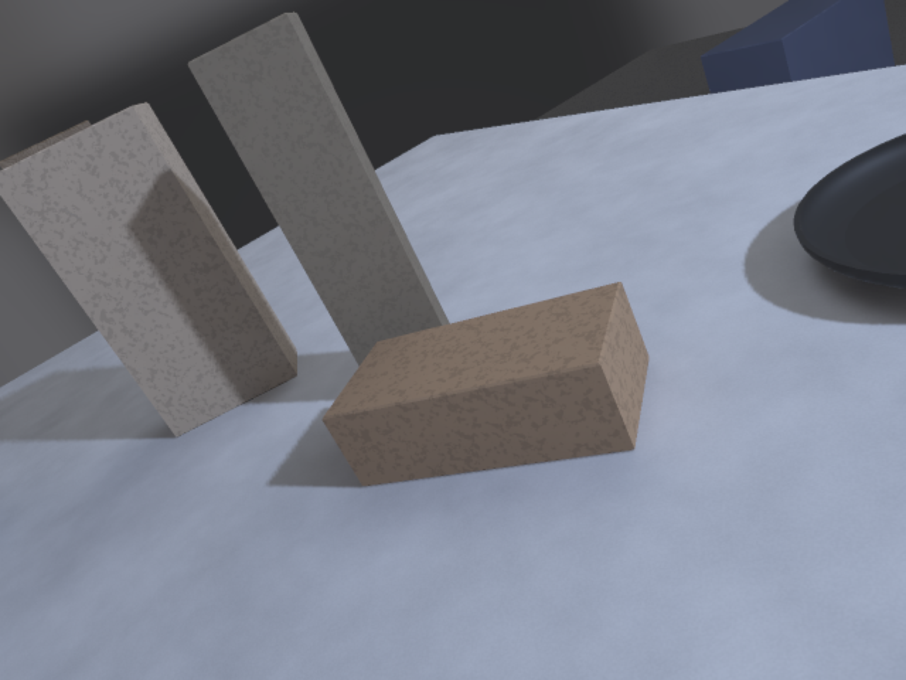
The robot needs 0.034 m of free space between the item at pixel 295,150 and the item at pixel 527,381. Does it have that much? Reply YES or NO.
NO.
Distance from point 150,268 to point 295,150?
0.136 m.
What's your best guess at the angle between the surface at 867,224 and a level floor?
0°.
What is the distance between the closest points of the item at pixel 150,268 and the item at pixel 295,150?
0.073 m.
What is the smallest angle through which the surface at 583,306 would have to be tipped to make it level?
0°.
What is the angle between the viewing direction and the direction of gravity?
67°.
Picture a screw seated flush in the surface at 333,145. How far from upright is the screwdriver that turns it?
90°.
